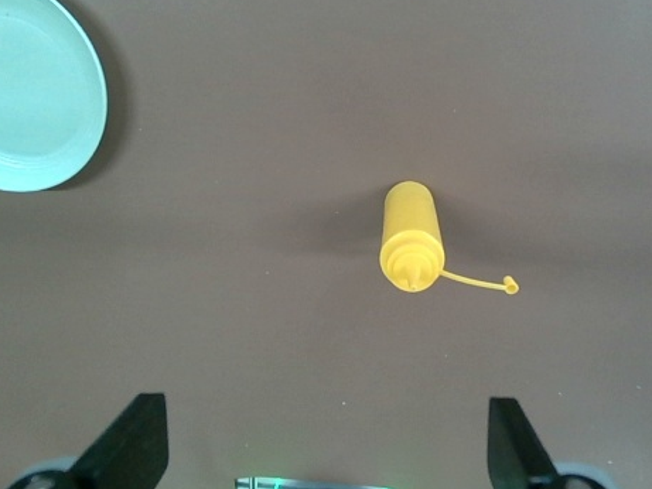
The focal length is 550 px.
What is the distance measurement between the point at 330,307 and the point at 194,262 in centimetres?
14.9

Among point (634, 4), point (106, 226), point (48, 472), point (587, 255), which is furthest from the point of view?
point (106, 226)

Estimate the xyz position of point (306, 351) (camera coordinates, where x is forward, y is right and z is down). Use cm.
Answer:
(61.1, -2.0, 11.6)

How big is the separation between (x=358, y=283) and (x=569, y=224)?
0.218 metres

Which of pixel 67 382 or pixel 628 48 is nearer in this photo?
pixel 628 48

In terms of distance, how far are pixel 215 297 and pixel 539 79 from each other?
0.390m

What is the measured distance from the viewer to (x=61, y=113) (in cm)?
52.9

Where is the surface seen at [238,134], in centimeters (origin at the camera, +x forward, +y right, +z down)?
(52.2, -8.3, -10.5)

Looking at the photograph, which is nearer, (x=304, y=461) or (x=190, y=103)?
(x=190, y=103)

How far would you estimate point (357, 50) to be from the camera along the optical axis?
478mm

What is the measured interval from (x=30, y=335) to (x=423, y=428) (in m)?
0.455

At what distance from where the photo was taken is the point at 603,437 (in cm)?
61.4

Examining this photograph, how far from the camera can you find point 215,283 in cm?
58.9

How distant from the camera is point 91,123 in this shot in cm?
52.2

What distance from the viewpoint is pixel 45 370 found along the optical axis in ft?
2.159

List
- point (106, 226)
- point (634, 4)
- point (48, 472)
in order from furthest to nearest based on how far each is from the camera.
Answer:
point (106, 226) > point (634, 4) > point (48, 472)

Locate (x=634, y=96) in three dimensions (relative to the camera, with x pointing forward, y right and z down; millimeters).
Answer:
(464, 278, -133)

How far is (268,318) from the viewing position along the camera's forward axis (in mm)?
600

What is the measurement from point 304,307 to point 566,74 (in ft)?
1.131

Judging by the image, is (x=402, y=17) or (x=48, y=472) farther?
(x=402, y=17)

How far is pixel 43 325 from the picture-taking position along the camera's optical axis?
635 millimetres

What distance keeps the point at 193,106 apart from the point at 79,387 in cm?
36.5

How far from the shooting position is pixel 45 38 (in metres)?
0.501
